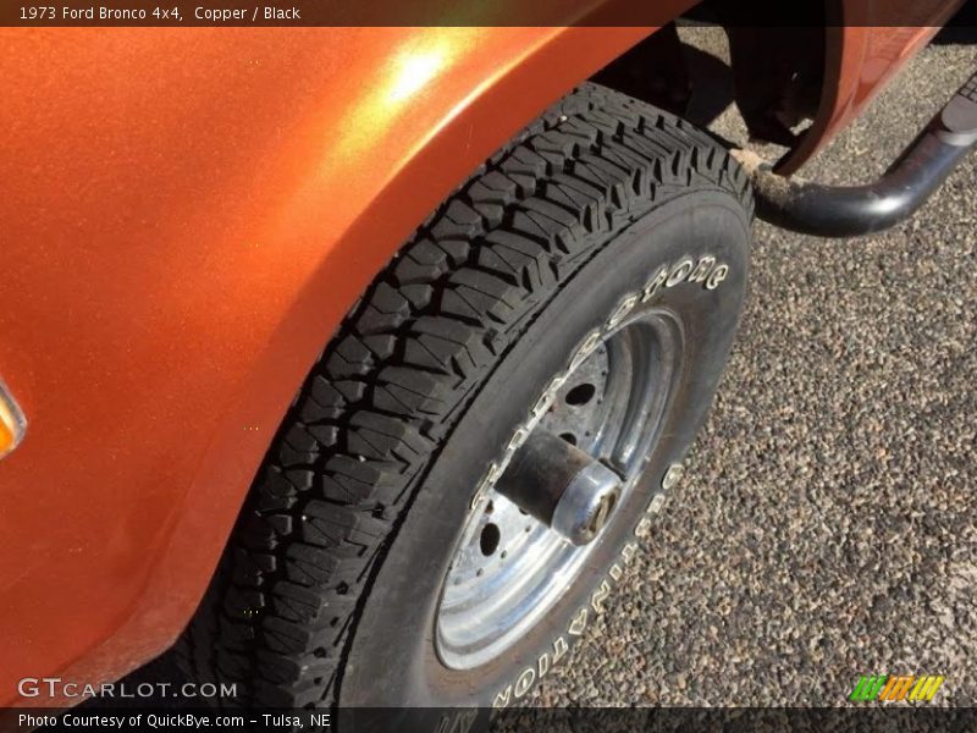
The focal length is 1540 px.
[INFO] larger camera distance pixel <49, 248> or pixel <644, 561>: Pixel <644, 561>
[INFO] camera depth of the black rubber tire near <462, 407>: 1.41 meters
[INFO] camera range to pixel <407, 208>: 1.30 meters
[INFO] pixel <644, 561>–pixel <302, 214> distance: 0.89 meters
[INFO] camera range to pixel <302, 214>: 1.25 meters
